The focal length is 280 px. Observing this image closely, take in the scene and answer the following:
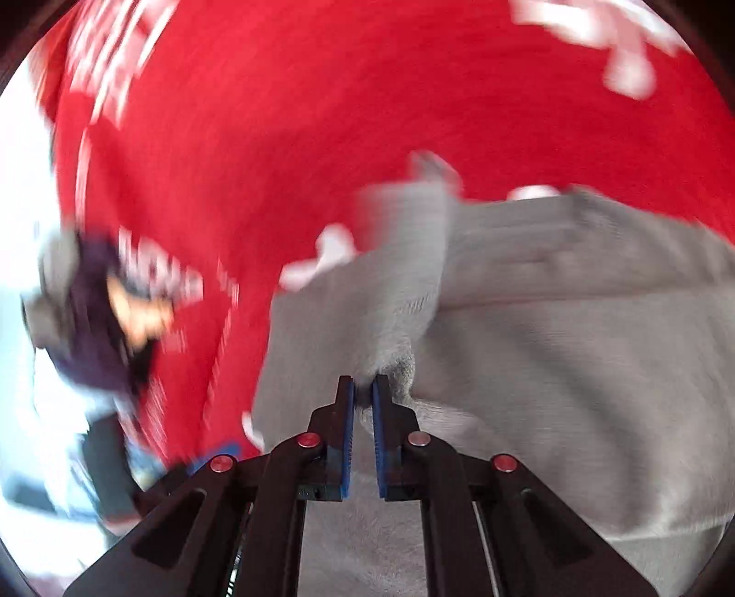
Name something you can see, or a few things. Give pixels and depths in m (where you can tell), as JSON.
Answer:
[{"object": "grey sleeve", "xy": [404, 285]}, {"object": "red cloth", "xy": [299, 138], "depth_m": 0.204}]

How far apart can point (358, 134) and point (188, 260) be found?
428 mm

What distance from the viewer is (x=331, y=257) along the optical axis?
0.285m

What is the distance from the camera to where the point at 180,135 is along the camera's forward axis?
0.720 ft

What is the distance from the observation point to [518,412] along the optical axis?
0.124 meters

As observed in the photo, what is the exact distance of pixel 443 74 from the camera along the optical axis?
13.0 centimetres

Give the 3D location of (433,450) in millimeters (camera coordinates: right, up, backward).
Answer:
(20, -39, -70)

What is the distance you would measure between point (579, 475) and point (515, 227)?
0.503 ft

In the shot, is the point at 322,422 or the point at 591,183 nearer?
the point at 322,422

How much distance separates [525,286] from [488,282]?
24 mm

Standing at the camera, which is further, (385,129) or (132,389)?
(132,389)

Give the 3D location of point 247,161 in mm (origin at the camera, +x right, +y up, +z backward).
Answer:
(-113, 148, -237)

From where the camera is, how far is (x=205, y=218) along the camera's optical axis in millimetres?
337

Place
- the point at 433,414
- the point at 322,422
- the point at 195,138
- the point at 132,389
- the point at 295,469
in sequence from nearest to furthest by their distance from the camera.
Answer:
the point at 295,469 → the point at 322,422 → the point at 433,414 → the point at 195,138 → the point at 132,389

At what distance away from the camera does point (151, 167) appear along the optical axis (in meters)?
0.273

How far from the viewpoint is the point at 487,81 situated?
0.124 metres

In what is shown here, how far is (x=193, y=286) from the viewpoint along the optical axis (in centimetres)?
57.9

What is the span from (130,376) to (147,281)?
0.324 metres
